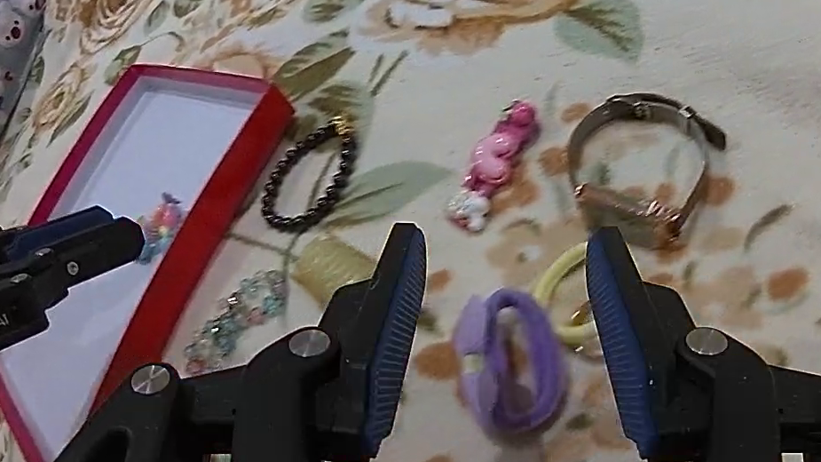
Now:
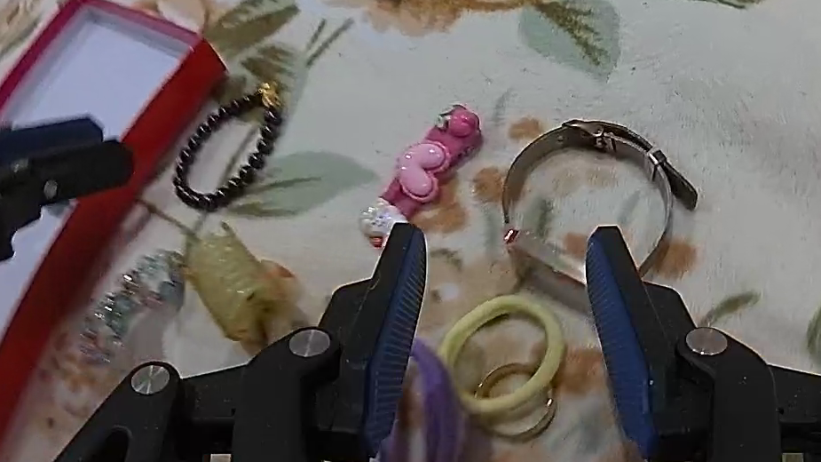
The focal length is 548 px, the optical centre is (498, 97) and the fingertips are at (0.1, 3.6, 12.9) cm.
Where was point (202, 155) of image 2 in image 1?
[285, 186]
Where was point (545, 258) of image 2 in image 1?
[614, 205]
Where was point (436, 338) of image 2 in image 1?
[529, 288]
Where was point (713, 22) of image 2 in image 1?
[717, 1]
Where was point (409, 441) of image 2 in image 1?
[517, 378]
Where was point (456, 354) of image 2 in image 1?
[548, 298]
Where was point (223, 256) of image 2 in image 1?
[330, 261]
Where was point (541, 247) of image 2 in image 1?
[610, 197]
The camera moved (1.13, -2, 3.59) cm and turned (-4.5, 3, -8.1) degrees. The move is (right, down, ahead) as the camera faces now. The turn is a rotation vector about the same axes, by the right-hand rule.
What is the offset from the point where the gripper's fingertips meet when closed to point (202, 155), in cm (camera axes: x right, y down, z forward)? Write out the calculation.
Match in image 1: (285, 186)
Lens distortion: too large to triangulate
Depth ≈ 24.2 cm
Right of the camera ≈ -14.7 cm
Down from the camera ≈ 2.9 cm
Offset = (right, down, depth) - fingertips = (-14.7, 2.9, 24.2) - (0.1, 3.6, 12.9) = (-14.8, -0.7, 11.3) cm
Between the fingers? no
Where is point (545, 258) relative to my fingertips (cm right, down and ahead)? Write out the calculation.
Match in image 1: (614, 205)
Lens distortion: small
With the camera's turn undone = (614, 205) rotated by (4.5, -3, 8.1) degrees = (570, 173)
Shift in y = 173 - 258 = -85 px
Pixels from centre = 173 - 97 = 76 px
Depth = (focal length × move down - pixels from centre × move ahead) / shift = (548 × (-2) - 76 × 3.59) / (-85) = (-1096 - 272.84) / (-85) = -1368.84 / (-85) = 16.1 cm
Right of the camera ≈ 1.4 cm
Down from the camera ≈ 4.9 cm
Offset = (right, down, depth) - fingertips = (1.4, 4.9, 16.1) - (0.1, 3.6, 12.9) = (1.3, 1.3, 3.2) cm
Between the fingers? no
